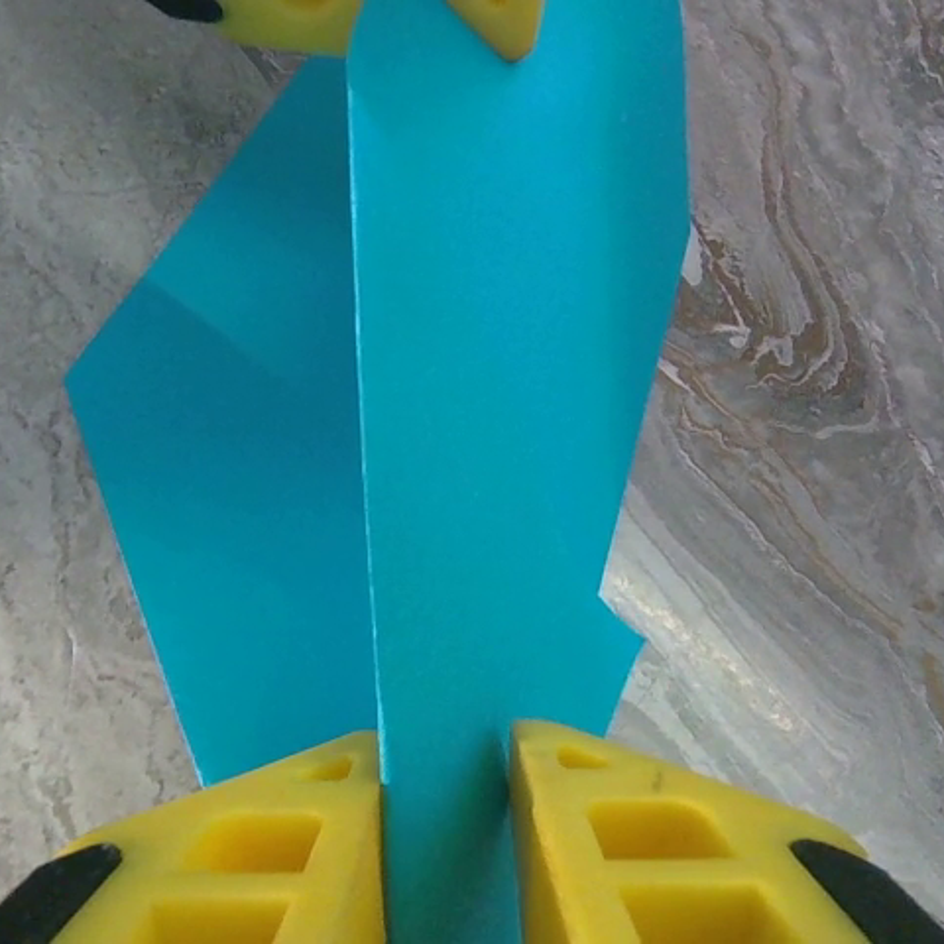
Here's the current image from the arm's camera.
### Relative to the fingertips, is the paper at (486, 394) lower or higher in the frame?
Higher

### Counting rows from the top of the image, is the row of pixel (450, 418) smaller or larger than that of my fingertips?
Smaller

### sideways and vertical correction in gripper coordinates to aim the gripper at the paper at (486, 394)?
0.4 cm to the right; 3.8 cm up

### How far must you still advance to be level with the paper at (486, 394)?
Approx. 2.7 cm

